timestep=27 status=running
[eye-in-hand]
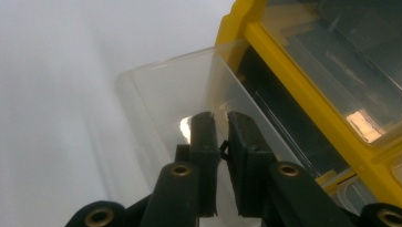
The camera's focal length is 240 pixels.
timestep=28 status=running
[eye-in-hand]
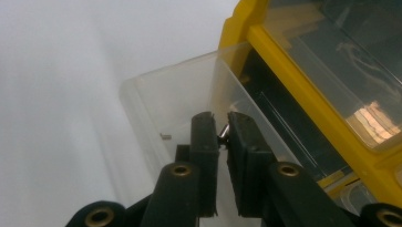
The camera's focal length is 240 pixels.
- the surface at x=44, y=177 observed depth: 0.216 m
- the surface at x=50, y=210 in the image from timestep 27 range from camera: 0.194 m
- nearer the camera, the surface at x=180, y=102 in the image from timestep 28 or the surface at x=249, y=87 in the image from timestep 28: the surface at x=180, y=102 in the image from timestep 28
